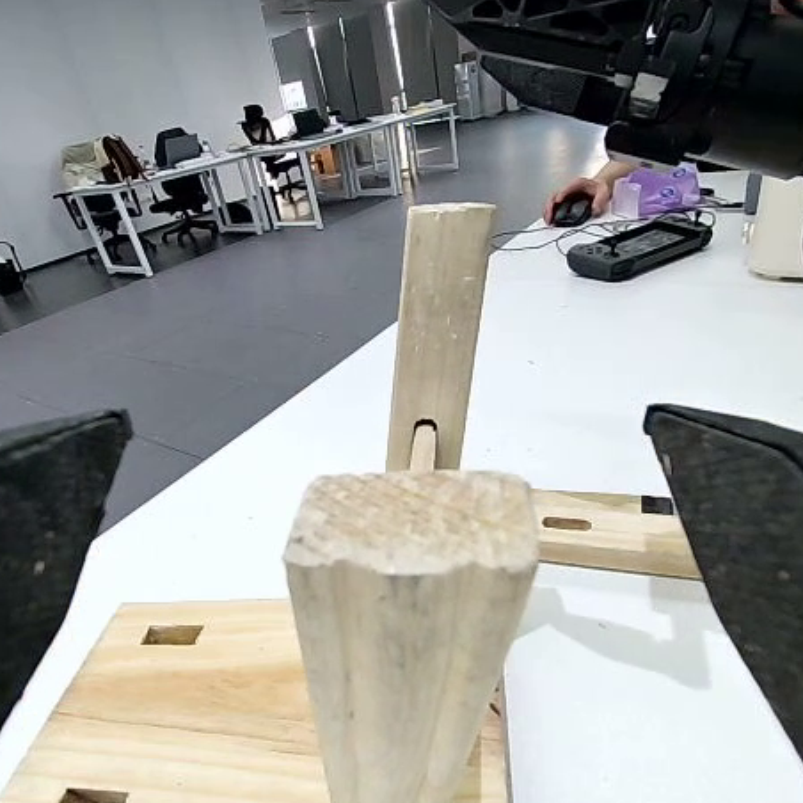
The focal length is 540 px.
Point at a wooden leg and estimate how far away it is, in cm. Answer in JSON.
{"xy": [411, 565], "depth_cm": 8.7}
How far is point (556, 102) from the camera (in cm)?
19.9
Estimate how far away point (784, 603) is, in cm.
6.5
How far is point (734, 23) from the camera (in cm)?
16.6
